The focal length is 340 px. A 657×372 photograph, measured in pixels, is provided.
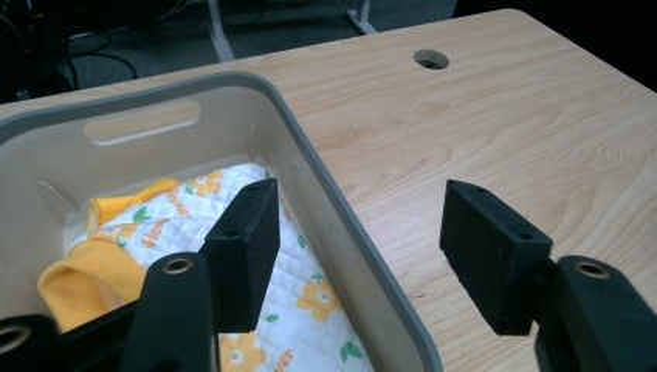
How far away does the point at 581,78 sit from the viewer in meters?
0.461

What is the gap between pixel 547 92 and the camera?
0.435 m

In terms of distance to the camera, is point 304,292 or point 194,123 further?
point 194,123

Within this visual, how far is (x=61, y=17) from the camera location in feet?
5.116

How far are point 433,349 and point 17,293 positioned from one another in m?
0.237

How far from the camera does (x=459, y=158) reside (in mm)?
349

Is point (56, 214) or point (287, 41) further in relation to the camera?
point (287, 41)

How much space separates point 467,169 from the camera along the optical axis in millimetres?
341

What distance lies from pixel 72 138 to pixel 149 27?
1.675m

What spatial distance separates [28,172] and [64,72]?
5.226 ft

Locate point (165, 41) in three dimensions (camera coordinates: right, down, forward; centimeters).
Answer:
(-79.2, -70.3, 161.5)

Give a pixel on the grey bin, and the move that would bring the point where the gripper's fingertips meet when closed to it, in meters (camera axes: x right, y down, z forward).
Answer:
[310,166], offset (-0.021, -0.020, 0.109)

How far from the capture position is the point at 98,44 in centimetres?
155.7

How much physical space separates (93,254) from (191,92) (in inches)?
5.22

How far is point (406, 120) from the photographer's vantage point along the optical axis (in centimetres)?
38.0

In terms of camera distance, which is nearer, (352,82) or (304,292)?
(304,292)

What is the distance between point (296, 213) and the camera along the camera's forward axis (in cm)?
27.8

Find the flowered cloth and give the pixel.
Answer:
(264, 309)

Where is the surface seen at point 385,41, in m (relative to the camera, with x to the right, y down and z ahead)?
(0.080, -0.208, 0.479)

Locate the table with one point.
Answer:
[495,132]
